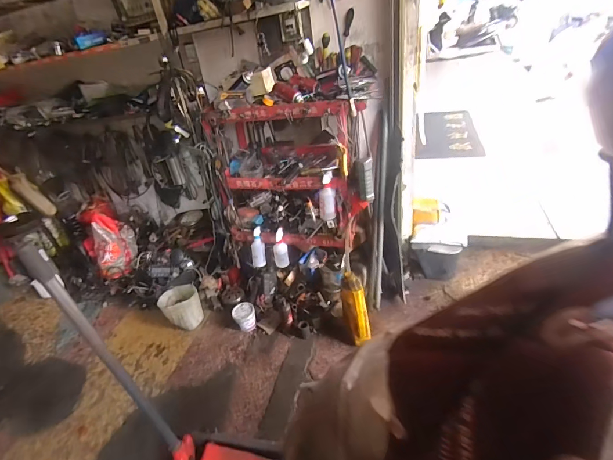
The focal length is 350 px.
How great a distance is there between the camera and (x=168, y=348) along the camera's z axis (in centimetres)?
174.7

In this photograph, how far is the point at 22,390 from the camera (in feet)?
5.193

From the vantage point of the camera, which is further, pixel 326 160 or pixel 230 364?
pixel 326 160

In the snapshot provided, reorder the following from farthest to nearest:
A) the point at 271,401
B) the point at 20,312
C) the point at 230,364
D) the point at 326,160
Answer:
1. the point at 20,312
2. the point at 326,160
3. the point at 230,364
4. the point at 271,401

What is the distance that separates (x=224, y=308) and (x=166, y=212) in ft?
3.077

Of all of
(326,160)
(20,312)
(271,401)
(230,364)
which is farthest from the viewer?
(20,312)

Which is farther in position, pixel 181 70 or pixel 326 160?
pixel 326 160

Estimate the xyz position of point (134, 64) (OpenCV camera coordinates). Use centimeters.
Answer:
(-106.8, -102.6, 207.4)

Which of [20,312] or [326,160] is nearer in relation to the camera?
[326,160]

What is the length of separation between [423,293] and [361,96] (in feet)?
3.419

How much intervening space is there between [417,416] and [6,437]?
1.864 meters

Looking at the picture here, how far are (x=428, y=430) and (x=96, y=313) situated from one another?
82.98 inches

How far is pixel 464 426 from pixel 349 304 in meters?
1.173

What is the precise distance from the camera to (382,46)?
153.2cm

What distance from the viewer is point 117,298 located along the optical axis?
7.066 feet

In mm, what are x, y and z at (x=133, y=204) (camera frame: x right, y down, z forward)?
(-1213, -176, 2341)

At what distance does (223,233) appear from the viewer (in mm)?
1808

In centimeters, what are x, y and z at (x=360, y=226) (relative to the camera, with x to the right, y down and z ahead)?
(28.1, -1.7, 189.9)

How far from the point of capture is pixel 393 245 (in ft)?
5.740

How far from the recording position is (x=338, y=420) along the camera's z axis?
0.756 metres

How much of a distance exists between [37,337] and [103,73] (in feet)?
5.234

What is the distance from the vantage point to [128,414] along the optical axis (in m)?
1.489

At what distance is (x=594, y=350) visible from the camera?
0.315m
